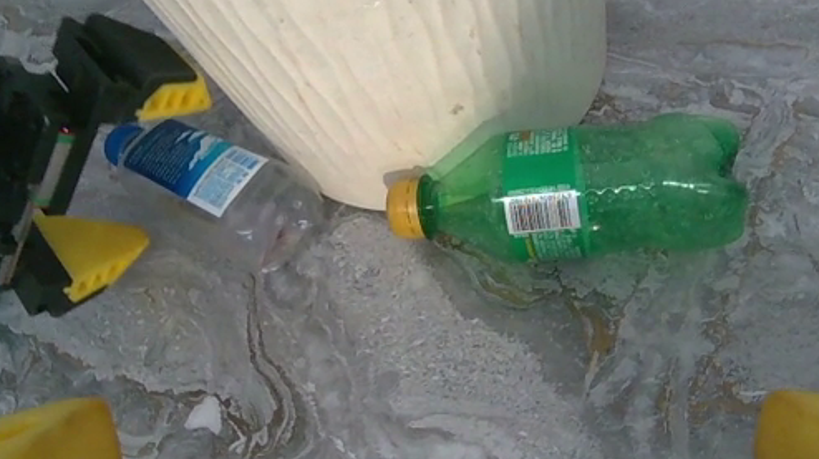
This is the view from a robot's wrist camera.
which direction does the bin at (395, 0) need to be dragged to reach the green label, right or left?

Right

Is the green label down or up from the bin at (395, 0) as it appears in the image?

Down

With the gripper camera view in mind, would the green label be narrower than 70 millimeters?

Yes

